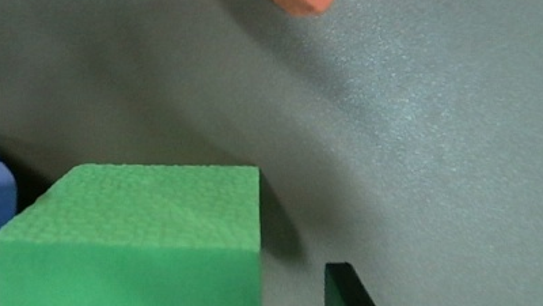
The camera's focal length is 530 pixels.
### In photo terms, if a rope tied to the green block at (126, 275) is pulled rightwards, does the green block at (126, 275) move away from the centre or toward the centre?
Toward the centre

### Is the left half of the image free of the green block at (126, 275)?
No

